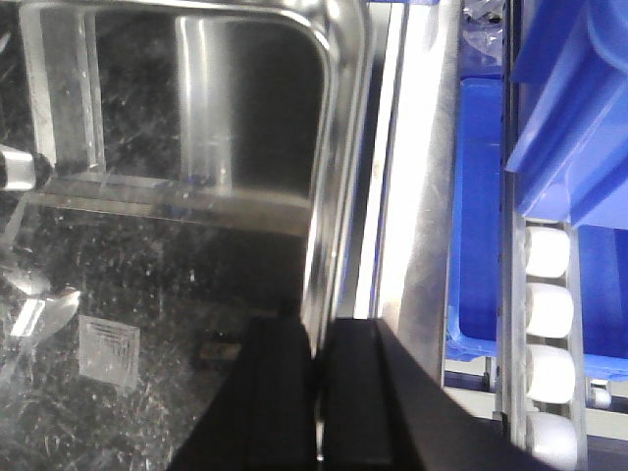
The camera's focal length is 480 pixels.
How far off is pixel <24, 23> from whoever took this picture?
About 22.6 centimetres.
How far off is the silver tray at pixel <148, 246> from whoever took this picture?
About 20.4 centimetres.
How far off is pixel <277, 58> from whoever took this picture?
About 19.9 centimetres.
How far off is pixel <362, 383> from whoever took this picture?
About 9.2 centimetres.
